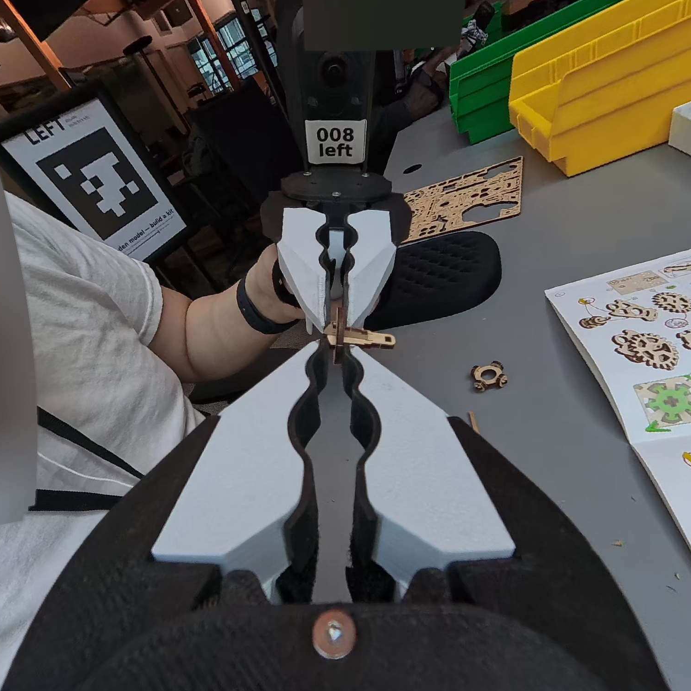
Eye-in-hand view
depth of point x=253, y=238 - 3.109 m
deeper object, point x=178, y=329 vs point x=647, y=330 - Point x=178, y=329
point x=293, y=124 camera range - 1.054 m
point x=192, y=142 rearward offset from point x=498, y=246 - 1.975 m
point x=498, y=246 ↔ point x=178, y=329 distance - 0.357 m
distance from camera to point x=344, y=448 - 0.273 m
